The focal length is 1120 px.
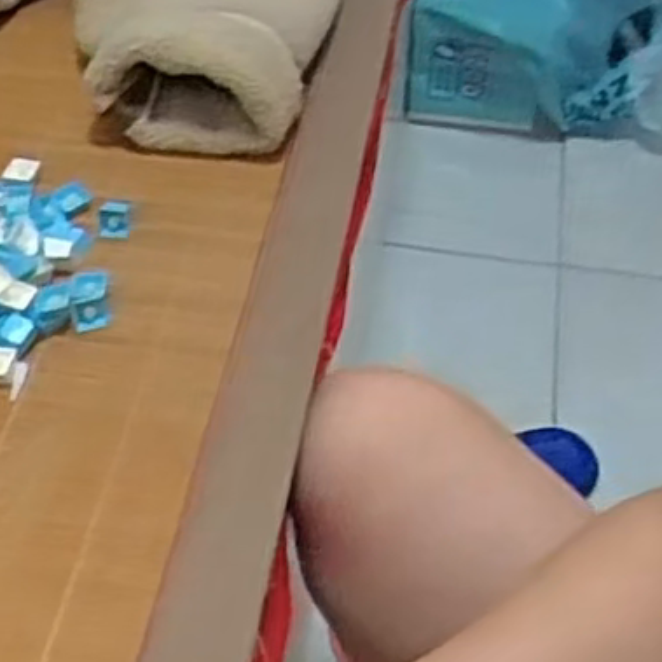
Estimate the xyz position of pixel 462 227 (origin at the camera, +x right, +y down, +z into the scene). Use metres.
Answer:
(0.159, -0.125, 1.362)

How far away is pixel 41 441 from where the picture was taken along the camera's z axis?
1.820 ft

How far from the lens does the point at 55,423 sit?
0.561 meters

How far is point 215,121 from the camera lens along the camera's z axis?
689mm

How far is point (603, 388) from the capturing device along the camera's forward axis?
1.333 m

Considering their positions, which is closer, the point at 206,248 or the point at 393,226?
the point at 206,248

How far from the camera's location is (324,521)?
578mm

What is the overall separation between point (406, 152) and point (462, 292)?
22.1cm

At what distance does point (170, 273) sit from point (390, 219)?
2.434ft

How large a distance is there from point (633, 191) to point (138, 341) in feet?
3.204

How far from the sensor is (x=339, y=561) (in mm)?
581

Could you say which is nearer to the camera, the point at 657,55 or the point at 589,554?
the point at 589,554

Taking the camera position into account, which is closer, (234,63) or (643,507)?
(643,507)

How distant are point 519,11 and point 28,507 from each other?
104.4cm

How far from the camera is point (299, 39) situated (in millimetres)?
725

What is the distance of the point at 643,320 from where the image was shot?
4.364 ft

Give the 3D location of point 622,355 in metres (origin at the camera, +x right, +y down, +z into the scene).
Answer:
(0.343, 0.028, 1.330)

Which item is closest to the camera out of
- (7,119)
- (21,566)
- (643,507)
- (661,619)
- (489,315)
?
(661,619)

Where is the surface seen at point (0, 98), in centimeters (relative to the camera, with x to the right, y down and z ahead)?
(-22.1, -15.5, 74.0)

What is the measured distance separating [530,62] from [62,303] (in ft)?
3.098

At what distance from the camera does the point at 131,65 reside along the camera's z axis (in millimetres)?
666

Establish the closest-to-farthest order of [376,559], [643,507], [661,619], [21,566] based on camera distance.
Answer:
[661,619], [643,507], [21,566], [376,559]

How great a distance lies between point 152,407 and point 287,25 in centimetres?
29.4
